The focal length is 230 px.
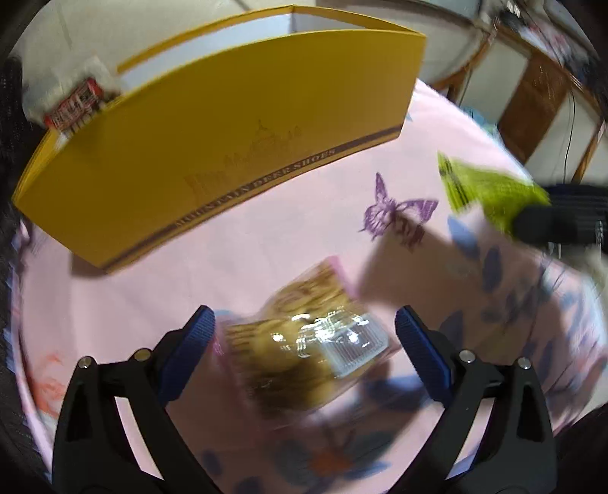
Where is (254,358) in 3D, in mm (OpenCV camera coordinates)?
(-24, 57, 104)

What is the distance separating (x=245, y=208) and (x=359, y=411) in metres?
0.17

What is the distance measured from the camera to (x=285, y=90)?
118 millimetres

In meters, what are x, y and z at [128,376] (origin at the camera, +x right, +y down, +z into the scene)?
(-0.059, 0.045, 0.052)

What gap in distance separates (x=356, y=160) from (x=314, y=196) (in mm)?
58

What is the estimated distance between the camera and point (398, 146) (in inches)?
8.43

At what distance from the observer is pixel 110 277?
0.515ft

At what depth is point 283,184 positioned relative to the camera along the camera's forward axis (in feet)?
0.63

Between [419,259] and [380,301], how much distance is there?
4.6 cm

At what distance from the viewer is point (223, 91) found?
10.0 cm

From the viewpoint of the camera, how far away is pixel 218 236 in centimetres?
17.3

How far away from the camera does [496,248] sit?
6.22 inches

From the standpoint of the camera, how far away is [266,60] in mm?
95

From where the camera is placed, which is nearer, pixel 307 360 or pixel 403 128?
pixel 307 360

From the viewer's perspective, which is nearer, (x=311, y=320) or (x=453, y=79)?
(x=311, y=320)

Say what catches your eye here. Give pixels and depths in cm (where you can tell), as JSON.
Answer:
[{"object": "clear pink-edged biscuit packet", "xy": [300, 342]}, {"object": "box", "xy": [228, 152], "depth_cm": 13.8}]

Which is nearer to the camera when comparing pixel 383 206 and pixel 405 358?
pixel 405 358

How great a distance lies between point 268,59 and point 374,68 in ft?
0.27
